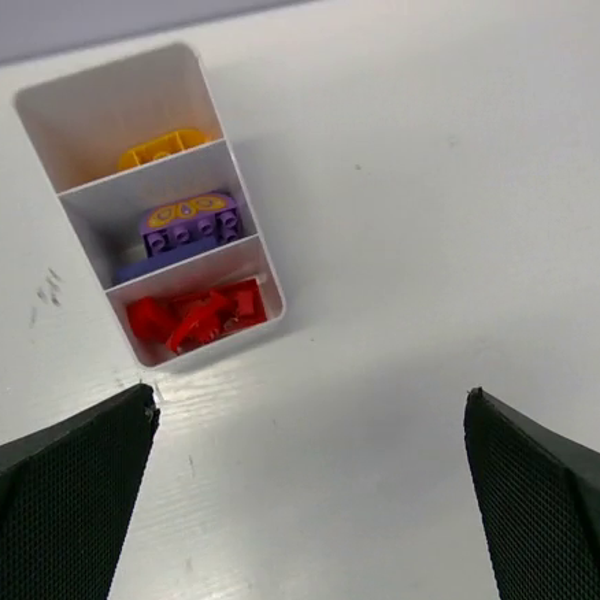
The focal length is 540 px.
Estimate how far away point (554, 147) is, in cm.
44.4
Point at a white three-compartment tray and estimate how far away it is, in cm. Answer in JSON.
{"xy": [85, 117], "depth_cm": 29.7}
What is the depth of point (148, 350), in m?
0.335
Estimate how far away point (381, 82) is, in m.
0.432
